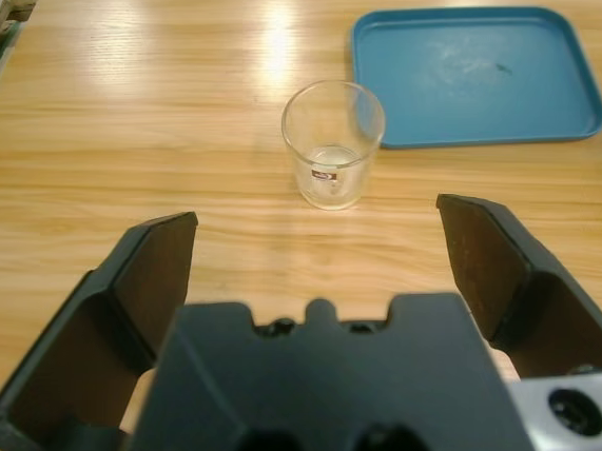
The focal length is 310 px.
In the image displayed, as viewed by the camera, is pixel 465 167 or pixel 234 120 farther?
pixel 234 120

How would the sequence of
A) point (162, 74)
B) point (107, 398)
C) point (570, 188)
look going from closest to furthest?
1. point (107, 398)
2. point (570, 188)
3. point (162, 74)

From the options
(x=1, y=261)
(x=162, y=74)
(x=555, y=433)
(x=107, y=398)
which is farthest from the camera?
(x=162, y=74)

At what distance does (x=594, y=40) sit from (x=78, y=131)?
22.36 inches

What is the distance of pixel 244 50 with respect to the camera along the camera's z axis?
1.180 feet

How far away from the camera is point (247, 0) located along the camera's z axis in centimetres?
38.5

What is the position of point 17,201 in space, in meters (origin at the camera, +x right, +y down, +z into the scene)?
(-0.281, -0.023, 0.321)

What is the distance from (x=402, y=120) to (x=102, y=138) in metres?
0.307

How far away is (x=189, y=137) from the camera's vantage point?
1.073 ft

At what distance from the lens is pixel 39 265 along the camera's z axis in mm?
297

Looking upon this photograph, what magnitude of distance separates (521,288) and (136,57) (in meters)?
0.434

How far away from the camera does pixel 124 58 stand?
37.0 cm

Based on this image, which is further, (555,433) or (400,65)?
(400,65)

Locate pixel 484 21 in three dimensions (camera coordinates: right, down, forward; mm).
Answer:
(204, -228, 343)

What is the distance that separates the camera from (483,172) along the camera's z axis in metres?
0.285

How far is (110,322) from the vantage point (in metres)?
0.076

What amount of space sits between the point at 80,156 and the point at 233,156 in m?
0.159

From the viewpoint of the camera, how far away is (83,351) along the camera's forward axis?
69 mm

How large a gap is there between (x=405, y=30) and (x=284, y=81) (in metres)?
0.149

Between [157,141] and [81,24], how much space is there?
21.3 centimetres

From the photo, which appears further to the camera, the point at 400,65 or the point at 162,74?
the point at 162,74

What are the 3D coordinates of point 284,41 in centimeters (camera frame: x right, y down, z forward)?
(-1.9, -20.6, 35.9)

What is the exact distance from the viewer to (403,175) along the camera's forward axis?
292 mm
